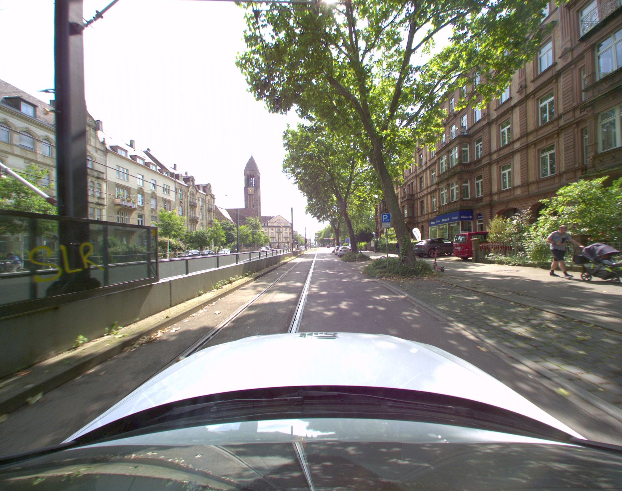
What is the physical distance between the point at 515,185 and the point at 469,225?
7171 mm

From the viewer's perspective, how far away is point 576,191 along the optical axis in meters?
9.22

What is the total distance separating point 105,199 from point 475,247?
44.8 m

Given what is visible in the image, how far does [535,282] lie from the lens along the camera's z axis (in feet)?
25.1

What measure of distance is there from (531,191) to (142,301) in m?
24.2

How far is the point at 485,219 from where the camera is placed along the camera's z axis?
2217 cm

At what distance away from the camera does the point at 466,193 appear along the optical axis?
2573 centimetres

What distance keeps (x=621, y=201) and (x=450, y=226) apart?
2036cm

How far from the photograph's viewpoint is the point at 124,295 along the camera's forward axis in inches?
166

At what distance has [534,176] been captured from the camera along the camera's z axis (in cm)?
1726

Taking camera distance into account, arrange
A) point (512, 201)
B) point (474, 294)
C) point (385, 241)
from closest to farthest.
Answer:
point (474, 294) < point (512, 201) < point (385, 241)

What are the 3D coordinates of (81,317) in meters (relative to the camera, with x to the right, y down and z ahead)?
(-3.43, 1.06, 3.41)

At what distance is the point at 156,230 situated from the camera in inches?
197

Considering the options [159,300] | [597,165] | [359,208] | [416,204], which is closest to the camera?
[159,300]

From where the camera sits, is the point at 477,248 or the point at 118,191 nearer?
the point at 477,248

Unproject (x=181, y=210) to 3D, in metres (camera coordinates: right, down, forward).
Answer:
(-30.21, -7.42, 52.47)

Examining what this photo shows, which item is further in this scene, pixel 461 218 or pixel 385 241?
pixel 385 241

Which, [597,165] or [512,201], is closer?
[597,165]

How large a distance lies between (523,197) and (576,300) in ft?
57.1

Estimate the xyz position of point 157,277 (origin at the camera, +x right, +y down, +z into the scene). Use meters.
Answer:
(-3.36, 0.70, 4.97)

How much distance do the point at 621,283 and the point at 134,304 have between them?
40.6ft

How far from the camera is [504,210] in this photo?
20676 millimetres

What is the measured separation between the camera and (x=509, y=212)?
2047cm
